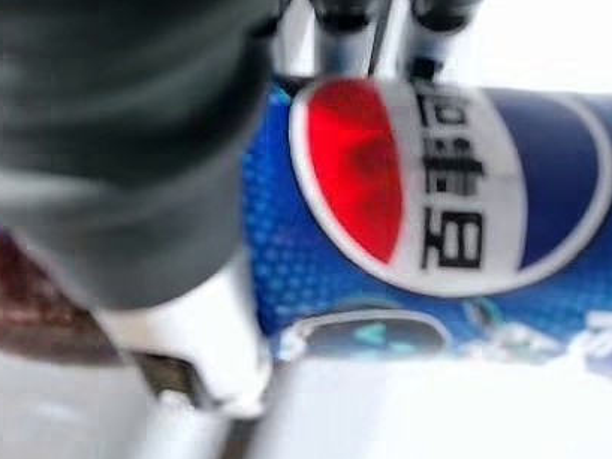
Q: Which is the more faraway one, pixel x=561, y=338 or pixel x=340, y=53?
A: pixel x=340, y=53
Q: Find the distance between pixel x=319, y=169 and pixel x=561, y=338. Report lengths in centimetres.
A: 5.8
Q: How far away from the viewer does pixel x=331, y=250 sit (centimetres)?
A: 9.0
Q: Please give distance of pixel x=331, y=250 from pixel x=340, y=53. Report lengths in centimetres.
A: 5.6
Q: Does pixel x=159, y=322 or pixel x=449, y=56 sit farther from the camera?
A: pixel x=449, y=56
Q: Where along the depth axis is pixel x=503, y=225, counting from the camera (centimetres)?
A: 9.7
